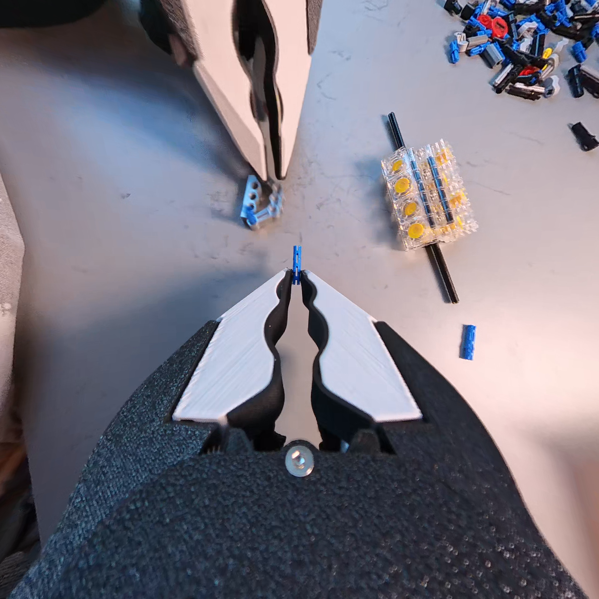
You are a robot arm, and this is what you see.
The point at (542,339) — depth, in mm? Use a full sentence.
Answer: The distance between the lens and the point at (542,339) is 176 millimetres.
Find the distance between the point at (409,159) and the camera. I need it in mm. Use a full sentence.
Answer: The camera is separated from the point at (409,159) by 171 millimetres.
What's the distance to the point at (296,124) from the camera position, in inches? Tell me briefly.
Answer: The point at (296,124) sits 6.2 inches from the camera.
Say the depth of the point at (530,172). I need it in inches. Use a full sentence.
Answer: The estimated depth of the point at (530,172) from the camera is 7.7 inches.
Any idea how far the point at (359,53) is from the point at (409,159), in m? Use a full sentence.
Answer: The actual distance between the point at (359,53) and the point at (409,159) is close to 0.114 metres.
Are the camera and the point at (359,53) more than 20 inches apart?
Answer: No
